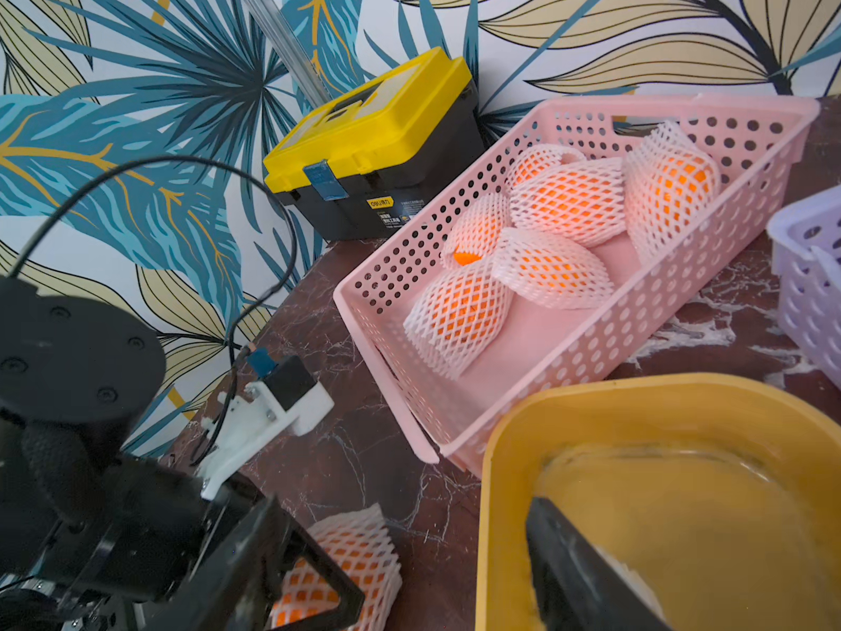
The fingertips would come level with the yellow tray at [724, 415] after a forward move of 9 centimeters.
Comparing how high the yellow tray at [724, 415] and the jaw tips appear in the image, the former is higher.
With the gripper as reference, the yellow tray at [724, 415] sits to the right.
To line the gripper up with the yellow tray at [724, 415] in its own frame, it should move 18 centimeters right and 5 centimeters down.
